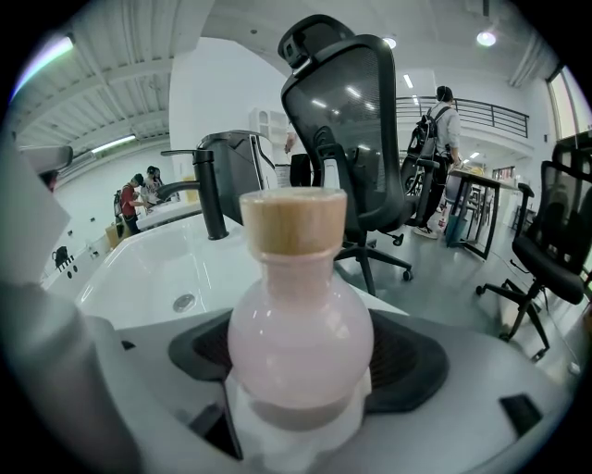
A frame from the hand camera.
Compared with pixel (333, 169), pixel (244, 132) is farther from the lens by 56.3 cm.
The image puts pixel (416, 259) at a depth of 94.9 cm.
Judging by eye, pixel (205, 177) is 22.4 cm from the camera.
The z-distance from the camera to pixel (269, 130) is 218.0 cm.
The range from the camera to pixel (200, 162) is 21.1 cm.
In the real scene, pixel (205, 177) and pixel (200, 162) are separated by 3.1 cm, point to point.
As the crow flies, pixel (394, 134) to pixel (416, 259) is 106.1 cm.
